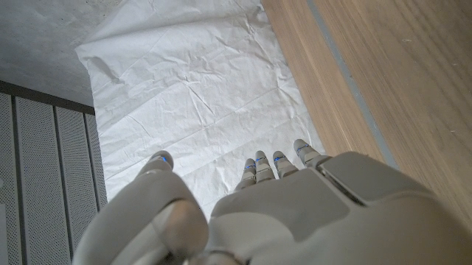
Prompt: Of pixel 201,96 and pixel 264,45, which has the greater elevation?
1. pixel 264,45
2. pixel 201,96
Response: 2. pixel 201,96

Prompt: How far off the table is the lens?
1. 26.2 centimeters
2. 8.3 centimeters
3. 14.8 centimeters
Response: 3. 14.8 centimeters

